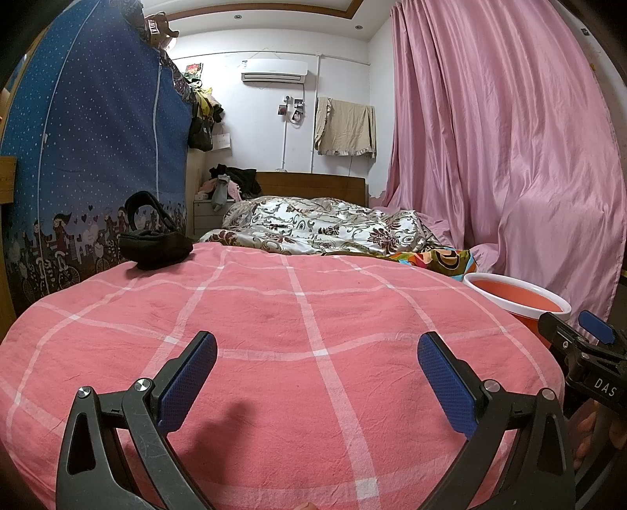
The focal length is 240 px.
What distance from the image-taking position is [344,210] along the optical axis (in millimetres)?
1793

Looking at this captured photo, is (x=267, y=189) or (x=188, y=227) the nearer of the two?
(x=188, y=227)

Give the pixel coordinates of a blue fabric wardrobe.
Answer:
(98, 137)

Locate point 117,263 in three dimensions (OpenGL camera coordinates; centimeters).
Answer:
(-82.8, 0.4, -75.8)

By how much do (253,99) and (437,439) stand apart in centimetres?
315.8

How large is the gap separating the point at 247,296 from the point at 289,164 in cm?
269.8

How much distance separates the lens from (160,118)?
102.2 cm

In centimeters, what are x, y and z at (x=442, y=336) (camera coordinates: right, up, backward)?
(11.0, -6.3, -18.0)

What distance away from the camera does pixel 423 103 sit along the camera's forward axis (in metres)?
1.34

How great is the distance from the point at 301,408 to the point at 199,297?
0.512 ft

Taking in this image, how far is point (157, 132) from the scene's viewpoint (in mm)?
1016

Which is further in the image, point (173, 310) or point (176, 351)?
point (173, 310)

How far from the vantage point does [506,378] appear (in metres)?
0.14

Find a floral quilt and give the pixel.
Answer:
(314,228)

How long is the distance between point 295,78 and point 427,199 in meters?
2.15

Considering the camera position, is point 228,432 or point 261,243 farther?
point 261,243

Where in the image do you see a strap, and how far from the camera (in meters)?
(155, 243), 0.261 meters

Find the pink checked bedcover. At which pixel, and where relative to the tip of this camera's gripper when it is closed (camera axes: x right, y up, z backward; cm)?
(274,314), offset (-3.4, -0.8, -7.0)

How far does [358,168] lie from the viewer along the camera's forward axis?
9.059 ft

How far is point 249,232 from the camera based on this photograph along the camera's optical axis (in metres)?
1.07

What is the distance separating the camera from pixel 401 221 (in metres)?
1.25
